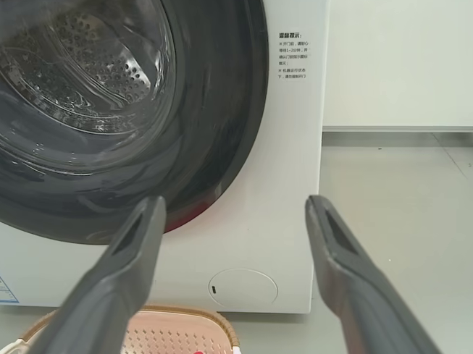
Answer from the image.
- Let's figure out how wide the round cover is. Measure in centimeters.
- 10.5 cm.
